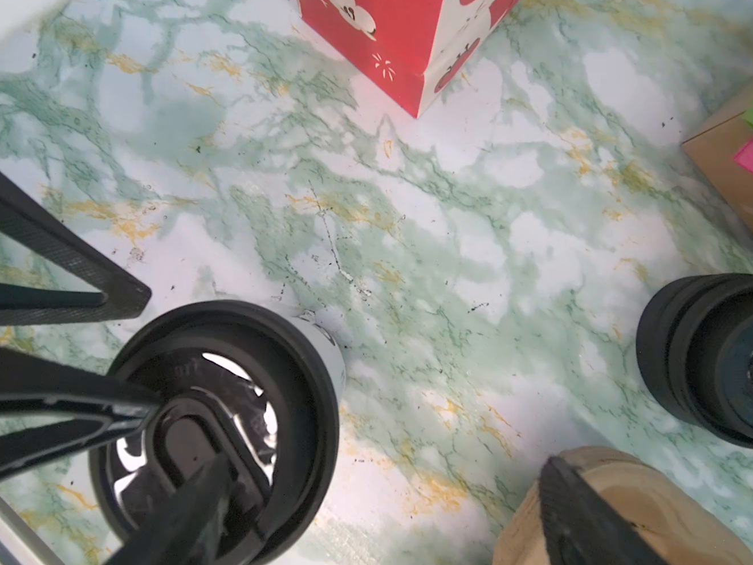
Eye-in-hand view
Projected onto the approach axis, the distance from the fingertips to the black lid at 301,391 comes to 36 mm.
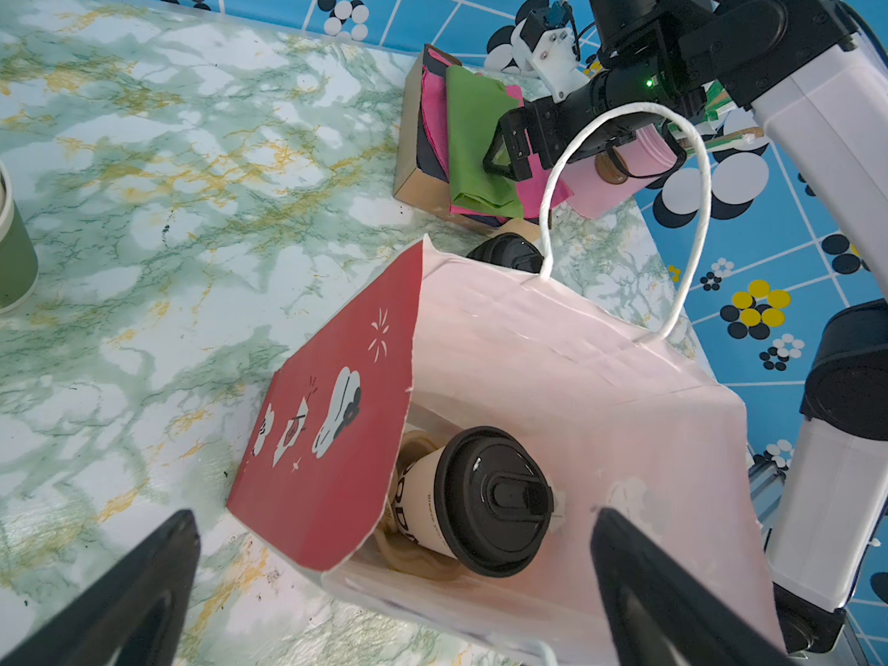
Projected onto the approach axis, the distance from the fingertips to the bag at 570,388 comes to 152 mm.
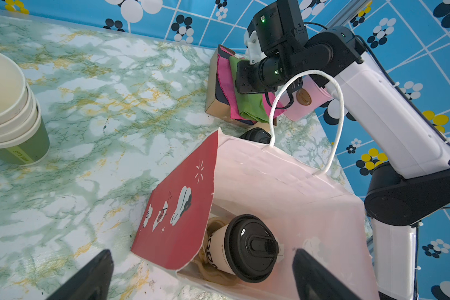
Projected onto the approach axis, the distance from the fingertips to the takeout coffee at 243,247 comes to 116 mm.
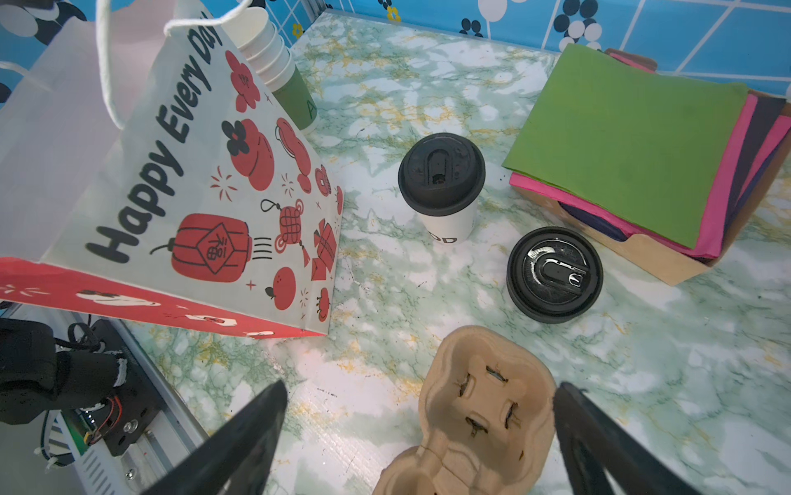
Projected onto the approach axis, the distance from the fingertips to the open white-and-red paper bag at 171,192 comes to 99 mm.
